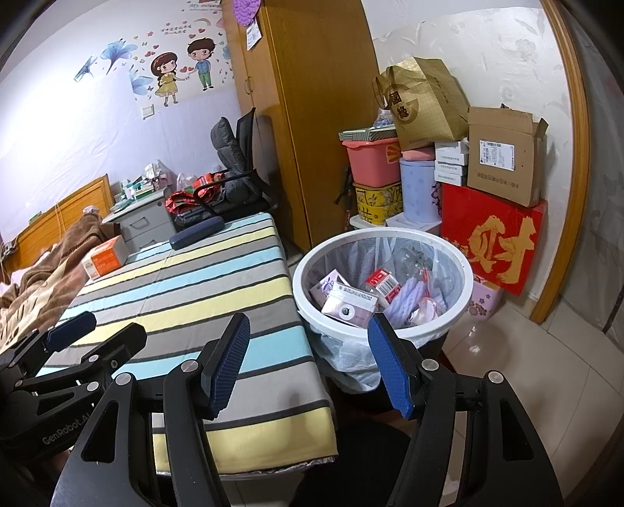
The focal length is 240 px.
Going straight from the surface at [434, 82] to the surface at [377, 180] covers 47.7 cm.
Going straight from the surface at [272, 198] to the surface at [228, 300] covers 86.5 cm.
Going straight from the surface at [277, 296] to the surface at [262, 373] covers 11.6 cm.
